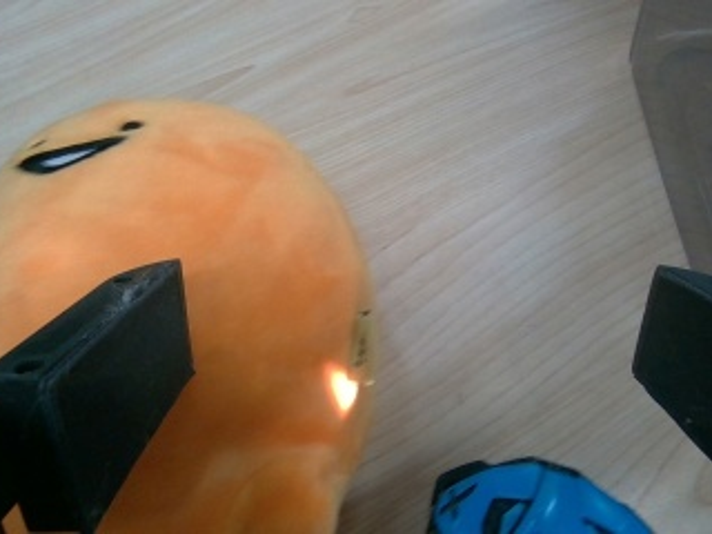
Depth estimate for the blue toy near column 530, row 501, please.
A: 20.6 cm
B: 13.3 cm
B
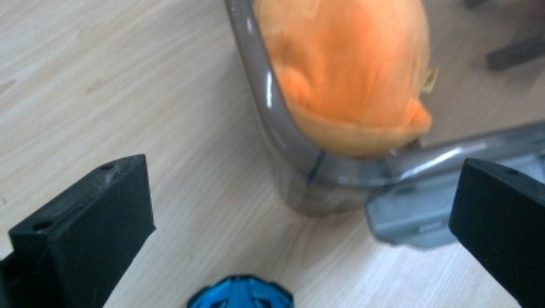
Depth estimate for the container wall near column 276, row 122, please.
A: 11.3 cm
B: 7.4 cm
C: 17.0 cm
A
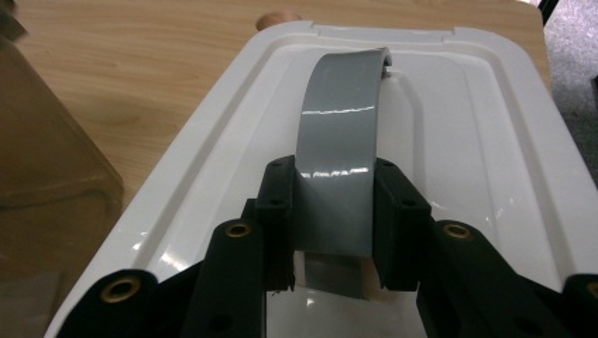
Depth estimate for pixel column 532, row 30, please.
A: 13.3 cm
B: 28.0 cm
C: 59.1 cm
B
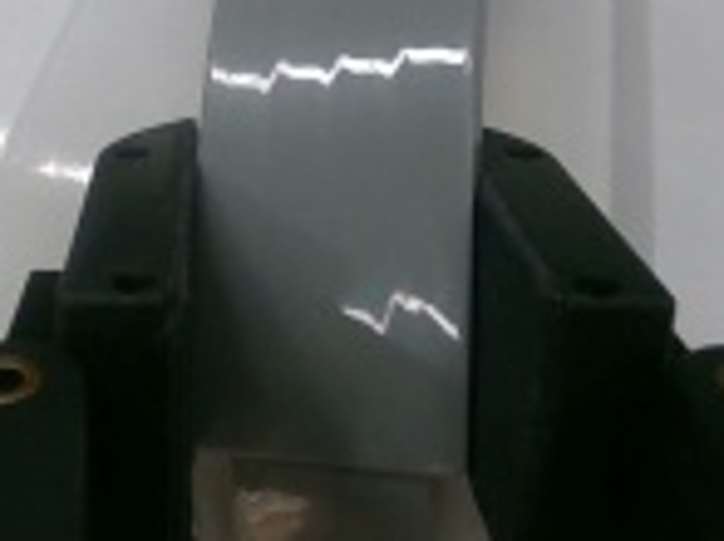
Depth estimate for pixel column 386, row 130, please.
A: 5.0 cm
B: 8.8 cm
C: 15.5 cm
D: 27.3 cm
B
